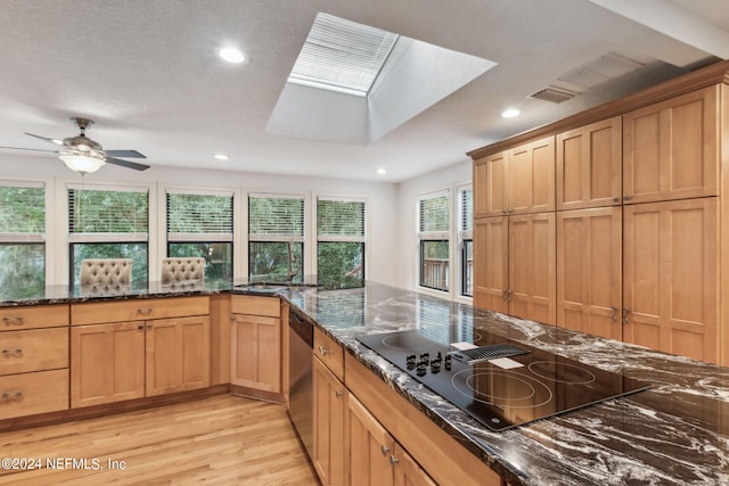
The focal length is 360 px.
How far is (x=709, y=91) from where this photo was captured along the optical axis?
1.91 m

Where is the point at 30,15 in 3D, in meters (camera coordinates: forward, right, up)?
(1.61, -1.51, 1.03)

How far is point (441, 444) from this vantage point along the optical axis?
93 cm

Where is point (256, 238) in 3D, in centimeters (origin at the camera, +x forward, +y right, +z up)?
(527, -159, 7)

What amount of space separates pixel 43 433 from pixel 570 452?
3511 millimetres

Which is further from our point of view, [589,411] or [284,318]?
[284,318]

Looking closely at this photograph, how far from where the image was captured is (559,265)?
2758mm

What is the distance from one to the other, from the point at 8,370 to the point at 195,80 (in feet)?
8.22

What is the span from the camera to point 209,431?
8.58 ft

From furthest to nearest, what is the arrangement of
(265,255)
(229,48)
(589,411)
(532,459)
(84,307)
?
(265,255) > (84,307) > (229,48) > (589,411) > (532,459)

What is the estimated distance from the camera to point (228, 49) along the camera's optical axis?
189 cm

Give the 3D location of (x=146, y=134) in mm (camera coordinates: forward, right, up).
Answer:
(3385, -2070, 1027)

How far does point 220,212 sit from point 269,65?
3432 millimetres

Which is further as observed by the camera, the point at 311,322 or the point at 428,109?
the point at 428,109

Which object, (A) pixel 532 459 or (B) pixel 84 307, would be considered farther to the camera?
(B) pixel 84 307

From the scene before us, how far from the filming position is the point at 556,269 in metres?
2.78

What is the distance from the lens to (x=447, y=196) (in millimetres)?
4910

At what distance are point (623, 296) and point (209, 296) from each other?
3.17 metres

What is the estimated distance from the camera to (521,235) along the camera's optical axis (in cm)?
308

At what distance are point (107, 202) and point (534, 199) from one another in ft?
16.3

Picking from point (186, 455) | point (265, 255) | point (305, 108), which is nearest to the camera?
point (186, 455)

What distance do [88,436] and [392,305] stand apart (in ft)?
7.88

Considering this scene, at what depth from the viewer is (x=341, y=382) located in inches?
63.8
